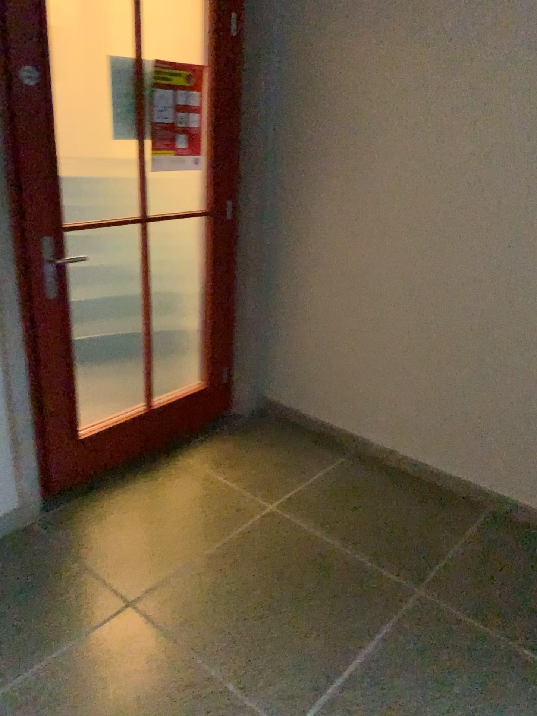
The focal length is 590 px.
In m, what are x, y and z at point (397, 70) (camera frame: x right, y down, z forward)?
(0.52, -1.12, 2.37)

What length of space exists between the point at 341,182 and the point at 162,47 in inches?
41.7

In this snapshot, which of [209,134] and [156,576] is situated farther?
[209,134]

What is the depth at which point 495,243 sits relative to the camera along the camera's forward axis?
228 centimetres

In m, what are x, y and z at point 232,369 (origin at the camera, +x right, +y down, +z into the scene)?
(-0.19, 0.10, 3.26)

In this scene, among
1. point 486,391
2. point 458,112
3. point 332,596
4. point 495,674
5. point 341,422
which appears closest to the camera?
point 495,674

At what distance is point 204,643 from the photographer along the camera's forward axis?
182cm

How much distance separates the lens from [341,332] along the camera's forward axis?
2.87m

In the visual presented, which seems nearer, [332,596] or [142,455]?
[332,596]

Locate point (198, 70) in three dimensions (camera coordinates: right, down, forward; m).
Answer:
(-0.29, -1.20, 2.54)

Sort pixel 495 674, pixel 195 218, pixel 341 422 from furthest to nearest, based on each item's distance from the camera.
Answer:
pixel 341 422, pixel 195 218, pixel 495 674

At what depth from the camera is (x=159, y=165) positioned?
2494 millimetres

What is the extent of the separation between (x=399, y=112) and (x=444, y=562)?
69.7 inches

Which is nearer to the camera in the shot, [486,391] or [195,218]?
[486,391]

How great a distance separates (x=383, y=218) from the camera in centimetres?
257

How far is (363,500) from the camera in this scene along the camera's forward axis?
2570 millimetres

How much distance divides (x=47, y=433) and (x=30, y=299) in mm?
583

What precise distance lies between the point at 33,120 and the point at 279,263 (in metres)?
1.35

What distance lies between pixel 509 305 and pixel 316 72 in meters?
1.30

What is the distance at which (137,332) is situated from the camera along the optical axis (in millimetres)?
2619

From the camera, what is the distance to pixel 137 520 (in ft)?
7.76

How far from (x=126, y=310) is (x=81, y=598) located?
1.15 m

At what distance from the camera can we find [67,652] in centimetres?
177
